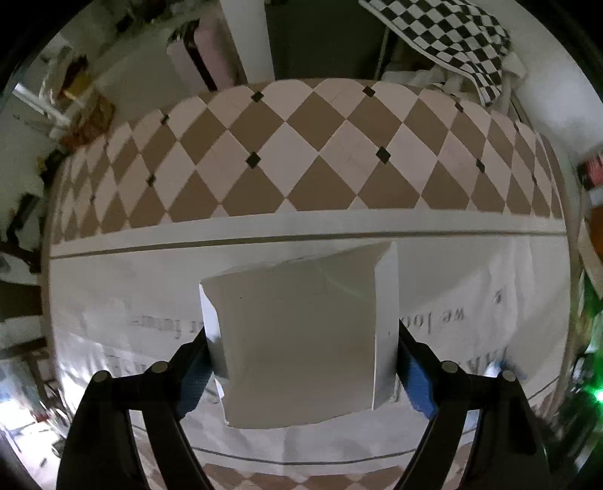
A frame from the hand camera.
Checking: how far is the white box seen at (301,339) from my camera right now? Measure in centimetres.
9.1 centimetres
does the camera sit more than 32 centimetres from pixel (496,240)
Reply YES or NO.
NO
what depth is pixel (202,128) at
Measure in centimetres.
19.9 centimetres
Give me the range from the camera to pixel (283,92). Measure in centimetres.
19.7 centimetres
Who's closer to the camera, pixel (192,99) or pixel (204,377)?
pixel (204,377)
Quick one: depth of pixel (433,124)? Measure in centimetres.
18.3 centimetres
